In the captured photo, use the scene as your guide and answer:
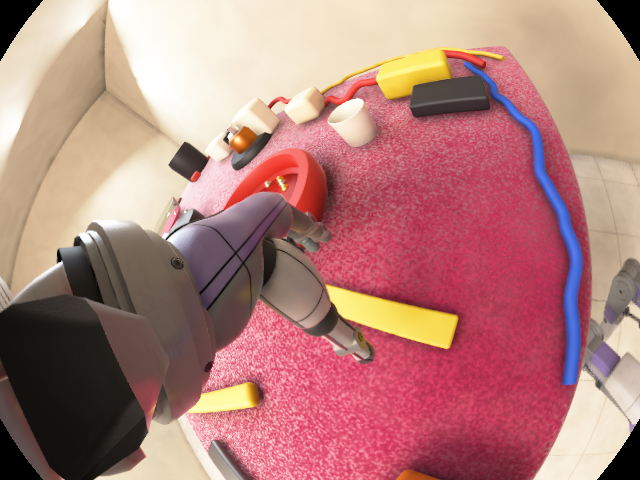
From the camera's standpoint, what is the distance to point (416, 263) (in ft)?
0.676

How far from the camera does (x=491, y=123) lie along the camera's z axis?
20.8 centimetres

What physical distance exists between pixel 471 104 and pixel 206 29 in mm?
1477

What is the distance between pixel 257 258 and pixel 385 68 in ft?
1.450

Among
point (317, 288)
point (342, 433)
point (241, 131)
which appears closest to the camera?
point (317, 288)

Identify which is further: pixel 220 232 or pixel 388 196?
pixel 388 196

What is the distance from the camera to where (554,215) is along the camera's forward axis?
0.126 metres

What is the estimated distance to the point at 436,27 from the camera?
1.660ft

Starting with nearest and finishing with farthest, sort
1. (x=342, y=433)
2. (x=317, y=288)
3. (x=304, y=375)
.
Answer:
(x=317, y=288), (x=342, y=433), (x=304, y=375)

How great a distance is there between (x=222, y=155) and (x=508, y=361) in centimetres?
111.6

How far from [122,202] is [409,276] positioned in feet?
9.663

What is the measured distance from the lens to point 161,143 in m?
2.091

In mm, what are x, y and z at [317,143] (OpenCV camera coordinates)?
(-5, -207, 444)

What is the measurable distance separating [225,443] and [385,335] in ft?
1.040

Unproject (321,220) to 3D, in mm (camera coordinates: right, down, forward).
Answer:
(2, -28, 321)

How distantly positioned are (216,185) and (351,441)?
89.2 cm

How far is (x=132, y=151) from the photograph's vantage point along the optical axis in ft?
5.992

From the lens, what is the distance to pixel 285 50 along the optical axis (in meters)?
0.868

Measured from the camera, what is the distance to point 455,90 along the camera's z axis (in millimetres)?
235

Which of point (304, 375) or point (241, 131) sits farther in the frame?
point (241, 131)

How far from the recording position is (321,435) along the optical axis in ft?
0.553

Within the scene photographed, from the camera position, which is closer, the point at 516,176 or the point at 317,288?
the point at 317,288

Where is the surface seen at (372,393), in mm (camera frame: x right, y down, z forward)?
(49, 144, 168)
